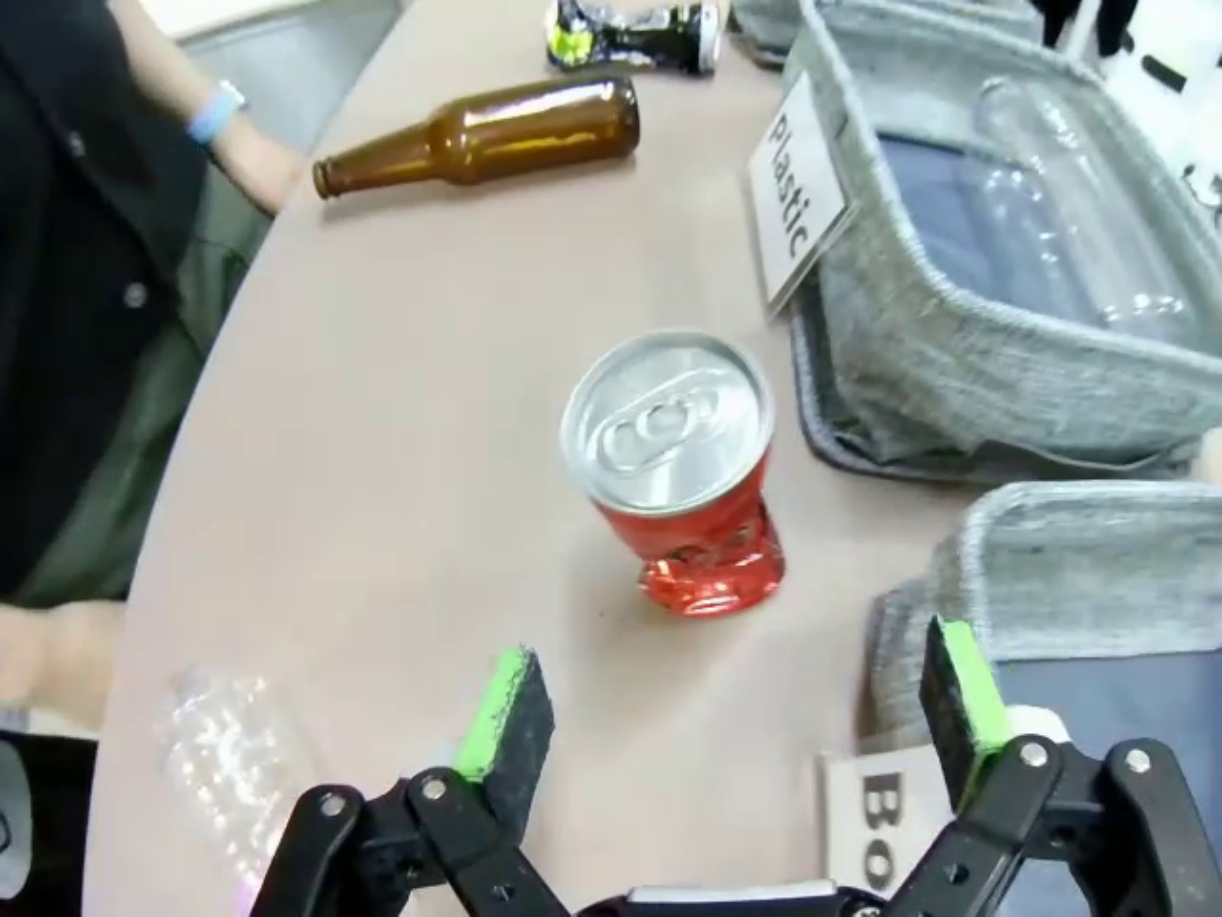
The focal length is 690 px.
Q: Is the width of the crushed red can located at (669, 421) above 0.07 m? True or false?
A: False
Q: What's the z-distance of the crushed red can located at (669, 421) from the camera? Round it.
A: 16 cm
